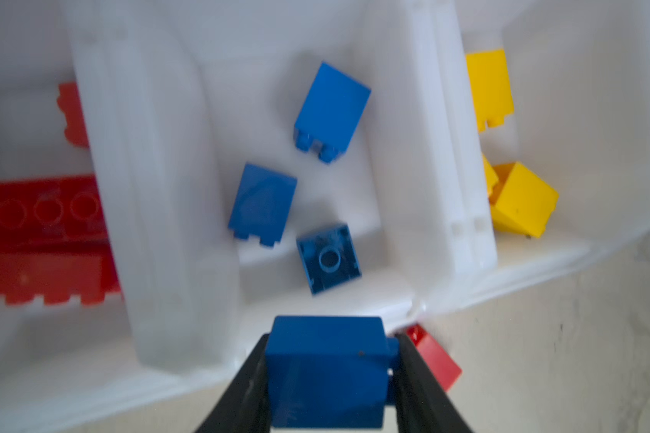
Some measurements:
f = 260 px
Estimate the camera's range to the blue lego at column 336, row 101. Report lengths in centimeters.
about 14.5 cm
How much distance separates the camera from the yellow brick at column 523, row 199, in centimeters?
about 16.4 cm
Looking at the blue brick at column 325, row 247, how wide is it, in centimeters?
about 3.1 cm
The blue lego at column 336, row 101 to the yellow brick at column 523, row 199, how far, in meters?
about 0.130 m
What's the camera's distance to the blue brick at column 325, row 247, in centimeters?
about 15.5 cm
